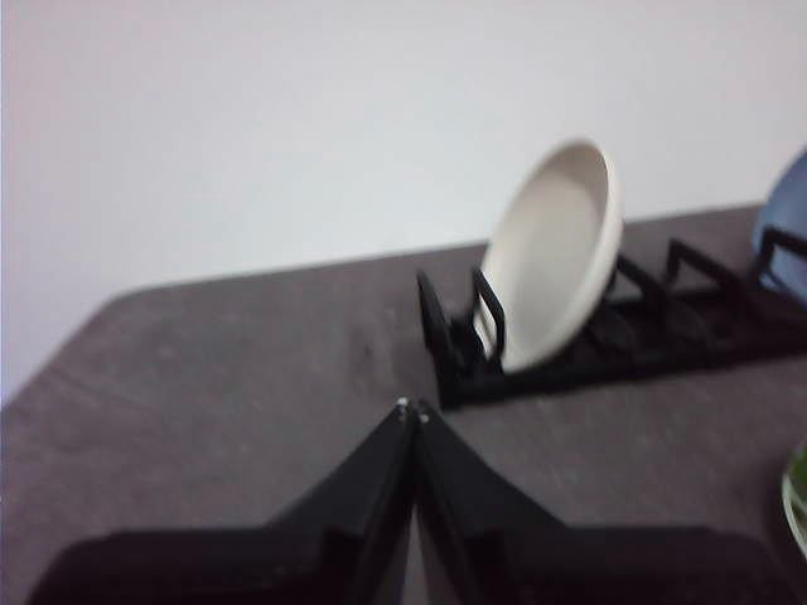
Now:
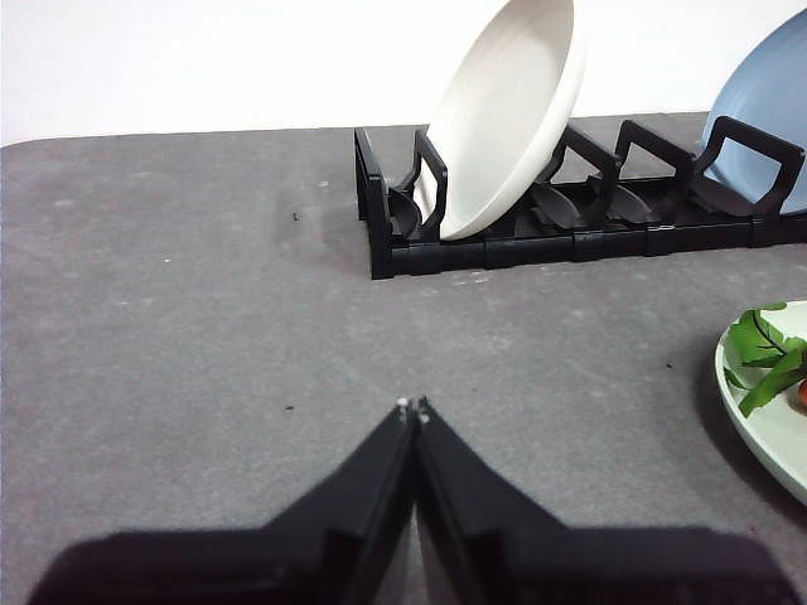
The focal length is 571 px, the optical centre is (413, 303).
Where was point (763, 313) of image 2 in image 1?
out of view
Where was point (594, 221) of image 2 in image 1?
[652, 341]
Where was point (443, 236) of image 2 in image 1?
[505, 368]
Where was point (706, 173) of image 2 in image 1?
[763, 278]
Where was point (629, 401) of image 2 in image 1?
hidden
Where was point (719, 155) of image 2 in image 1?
[772, 261]
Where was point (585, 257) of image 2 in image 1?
[646, 376]
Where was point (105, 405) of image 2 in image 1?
hidden
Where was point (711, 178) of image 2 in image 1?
[768, 284]
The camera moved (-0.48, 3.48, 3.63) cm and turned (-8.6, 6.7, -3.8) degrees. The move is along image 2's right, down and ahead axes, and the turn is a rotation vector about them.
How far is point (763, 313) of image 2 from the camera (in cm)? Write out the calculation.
Match in image 1: out of view, so can't triangulate
Estimated depth ≈ 32.5 cm
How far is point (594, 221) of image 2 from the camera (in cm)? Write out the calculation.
Match in image 1: (652, 341)
Lens distortion: small
With the camera's turn undone = (652, 341) rotated by (8.6, -6.7, 3.8) degrees = (577, 268)
Disparity in y = 268 − 221 = 47 px
Pixels from centre = 268 − 303 = -35 px
Depth = (focal length × move down − pixels from centre × move ahead) ÷ disparity = (571 × 3.48 − (-35) × 3.63) ÷ 47 = (1987.08 − (-127.05)) ÷ 47 = 2114.13 ÷ 47 = 45.0 cm
